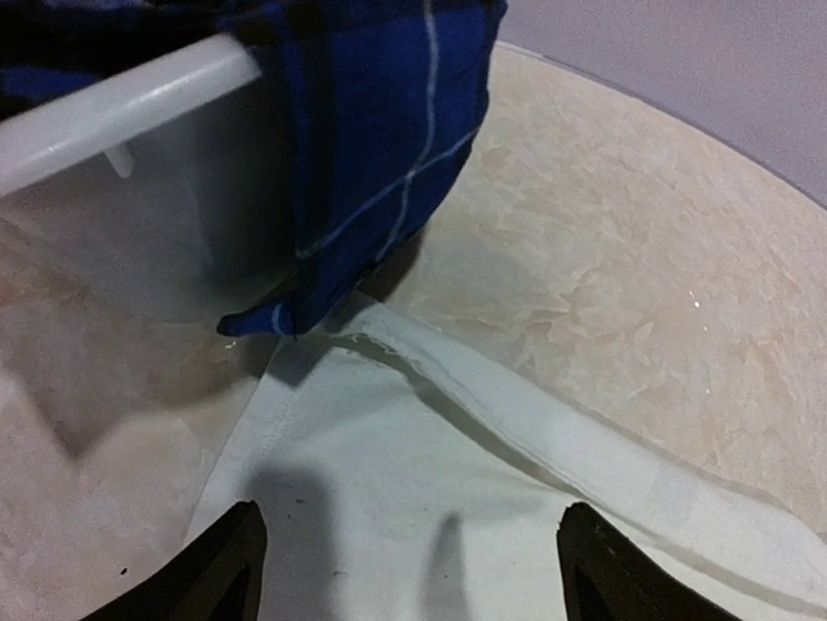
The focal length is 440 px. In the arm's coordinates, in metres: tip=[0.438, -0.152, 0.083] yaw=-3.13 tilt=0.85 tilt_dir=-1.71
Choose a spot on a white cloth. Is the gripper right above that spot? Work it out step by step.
White cloth: at (411, 472)
Going straight down, the gripper lands at: (377, 509)
Offset right in the picture ≈ 0.014 m
Offset up in the picture ≈ 0.016 m
Picture right, in the arm's axes = (cos(yaw), sin(yaw)) = (cos(-3.13), sin(-3.13)) = (-1.000, -0.012)
Picture up, in the arm's axes = (-sin(yaw), cos(yaw)) = (0.012, -1.000)
Move = offset right * picture right + offset up * picture up = 0.014 * (-1.000, -0.012) + 0.016 * (0.012, -1.000) = (-0.014, -0.016) m
New position = tip + move = (0.438, -0.152) + (-0.014, -0.016) = (0.424, -0.168) m
Length of the move = sqrt((-0.014)^2 + (-0.016)^2) = 0.021 m
Lined up (within 0.02 m)? 0.021 >= 0.02, so no
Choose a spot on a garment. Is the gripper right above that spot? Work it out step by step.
Garment: at (380, 80)
Going straight down, the gripper lands at: (377, 509)
Offset right in the picture ≈ -0.015 m
Offset up in the picture ≈ 0.081 m
Picture right, in the arm's axes = (cos(yaw), sin(yaw)) = (cos(-3.13), sin(-3.13)) = (-1.000, -0.012)
Picture up, in the arm's axes = (-sin(yaw), cos(yaw)) = (0.012, -1.000)
Move = offset right * picture right + offset up * picture up = -0.015 * (-1.000, -0.012) + 0.081 * (0.012, -1.000) = (0.016, -0.081) m
New position = tip + move = (0.438, -0.152) + (0.016, -0.081) = (0.454, -0.233) m
Length of the move = sqrt(0.016^2 + (-0.081)^2) = 0.083 m
Lined up (within 0.02 m)? 0.083 >= 0.02, so no
